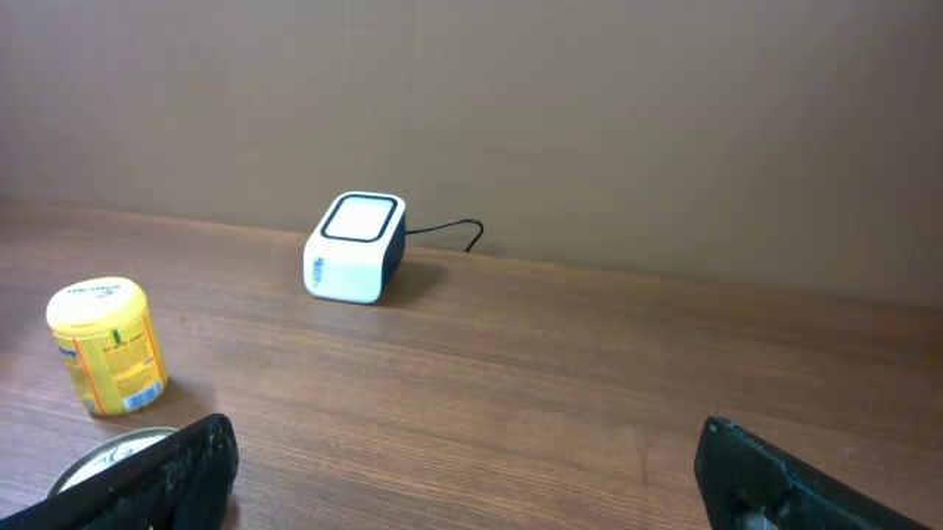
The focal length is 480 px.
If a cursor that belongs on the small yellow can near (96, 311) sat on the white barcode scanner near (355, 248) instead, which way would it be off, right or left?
right
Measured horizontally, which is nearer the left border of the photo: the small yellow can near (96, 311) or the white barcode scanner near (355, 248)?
the small yellow can
